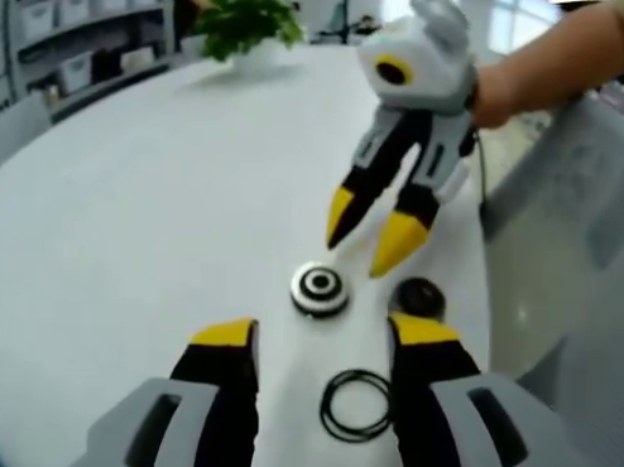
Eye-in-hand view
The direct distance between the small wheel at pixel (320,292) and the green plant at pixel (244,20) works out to 736 mm.
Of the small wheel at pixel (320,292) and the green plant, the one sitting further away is the green plant.
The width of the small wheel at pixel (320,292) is 40 mm.
